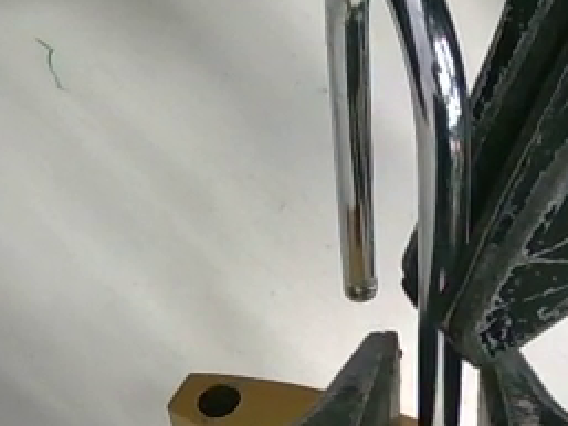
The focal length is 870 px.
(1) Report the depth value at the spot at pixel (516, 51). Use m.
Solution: 0.105 m
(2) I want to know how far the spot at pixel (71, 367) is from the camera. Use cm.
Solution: 20.5 cm
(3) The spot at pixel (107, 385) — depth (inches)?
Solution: 8.1 in
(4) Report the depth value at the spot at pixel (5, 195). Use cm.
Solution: 22.2 cm
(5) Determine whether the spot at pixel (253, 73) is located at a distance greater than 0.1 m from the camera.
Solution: Yes
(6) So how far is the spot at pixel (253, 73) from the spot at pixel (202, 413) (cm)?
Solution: 14.5 cm
